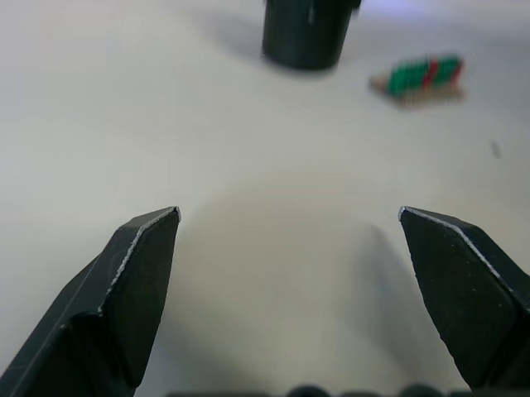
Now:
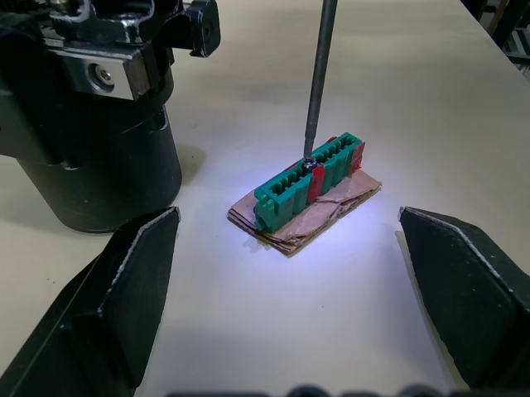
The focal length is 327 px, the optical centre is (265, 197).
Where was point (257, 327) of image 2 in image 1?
[385, 141]
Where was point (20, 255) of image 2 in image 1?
[250, 87]
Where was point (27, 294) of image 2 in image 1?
[258, 102]
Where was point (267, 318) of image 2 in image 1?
[391, 140]
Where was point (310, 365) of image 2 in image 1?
[414, 160]
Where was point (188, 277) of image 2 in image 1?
[346, 115]
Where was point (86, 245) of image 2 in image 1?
[287, 89]
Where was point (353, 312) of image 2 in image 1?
[440, 149]
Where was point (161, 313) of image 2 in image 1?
on the gripper
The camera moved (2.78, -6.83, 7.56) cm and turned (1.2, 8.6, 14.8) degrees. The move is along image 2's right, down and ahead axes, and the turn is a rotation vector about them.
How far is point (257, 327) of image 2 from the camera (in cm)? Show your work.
Match in image 1: (385, 141)
Lens distortion: small
With the camera's turn undone = (385, 141) rotated by (-1.2, -8.6, -14.8) degrees = (316, 129)
Parallax in y = 129 - 327 = -198 px
Pixels from centre = 129 - 197 = -68 px
Depth = (focal length * move down - pixels from centre * move ahead) / parallax = (327 * (-6.83) - (-68) * 7.56) / (-198) = (-2233.41 - (-514.08)) / (-198) = -1719.33 / (-198) = 8.7 cm
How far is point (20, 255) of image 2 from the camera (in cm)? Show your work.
Match in image 1: (250, 87)
Lens distortion: small
With the camera's turn undone = (250, 87) rotated by (-1.2, -8.6, -14.8) degrees = (173, 106)
Parallax in x = 173 - 20 = 153 px
Pixels from centre = 173 - 265 = -92 px
Depth = (focal length * move right - pixels from centre * move ahead) / parallax = (327 * 2.78 - (-92) * 7.56) / 153 = (909.06 - (-695.52)) / 153 = 1604.58 / 153 = 10.5 cm
